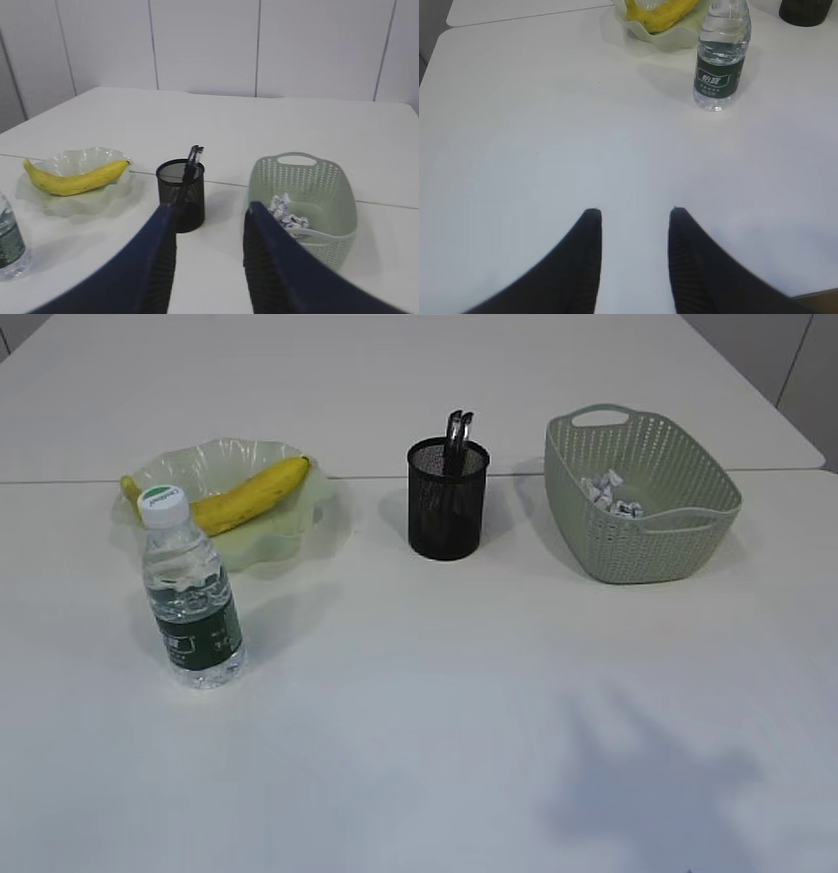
[request] The pen holder located at (181, 193), relative to the gripper: left side or right side?
[reply] left
[request] Tell me the along-axis distance from the gripper's tips to the pen holder located at (181, 193). Give it in cm. Leave out the unit.
[reply] 33.9
